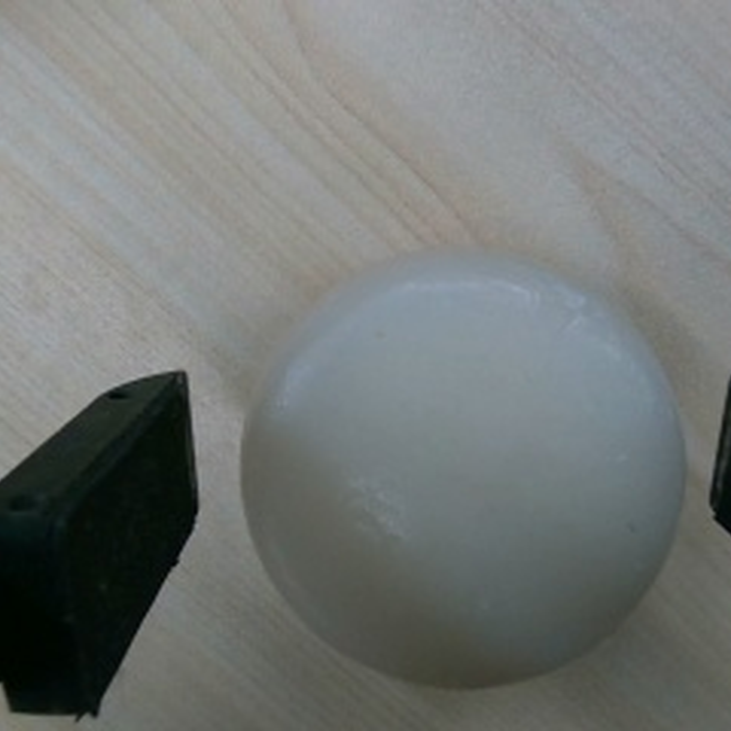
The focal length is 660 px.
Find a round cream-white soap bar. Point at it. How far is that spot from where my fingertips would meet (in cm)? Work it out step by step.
Where the fingertips would meet: pixel (449, 416), depth ~ 11.2 cm
Round cream-white soap bar: pixel (464, 464), depth ~ 10.2 cm
Ahead = object depth - fingertip depth = 10.2 - 11.2 = -1.0 cm
Right of the fingertips ~ 0.1 cm
Down from the fingertips ~ 0.7 cm
Distance = sqrt(ahead**2 + right**2 + down**2) = sqrt((-1.0)**2 + 0.1**2 + 0.7**2) = 1.2 cm
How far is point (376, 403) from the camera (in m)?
0.101
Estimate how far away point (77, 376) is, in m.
0.128
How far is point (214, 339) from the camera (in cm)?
12.7
